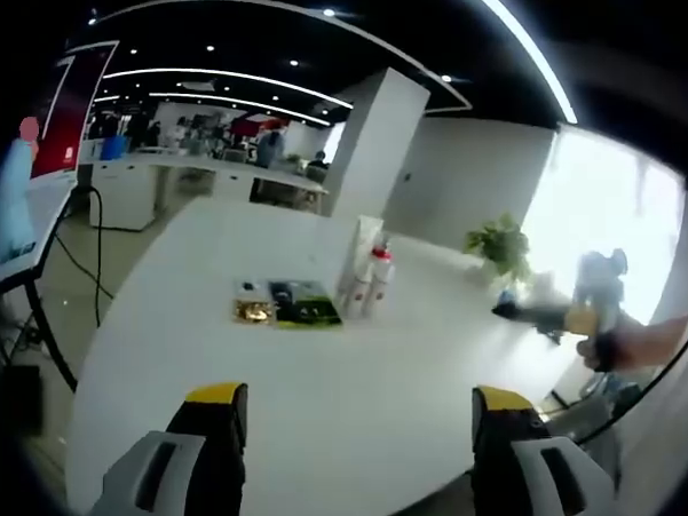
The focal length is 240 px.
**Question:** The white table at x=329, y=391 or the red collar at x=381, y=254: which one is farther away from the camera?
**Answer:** The red collar.

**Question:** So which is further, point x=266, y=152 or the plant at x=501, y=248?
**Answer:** Point x=266, y=152.

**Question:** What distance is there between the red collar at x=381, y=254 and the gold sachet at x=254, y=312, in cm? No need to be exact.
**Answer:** 26 cm.

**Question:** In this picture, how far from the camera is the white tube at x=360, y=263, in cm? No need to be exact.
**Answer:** 43 cm.

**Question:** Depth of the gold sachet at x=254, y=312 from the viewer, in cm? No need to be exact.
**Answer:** 38 cm.

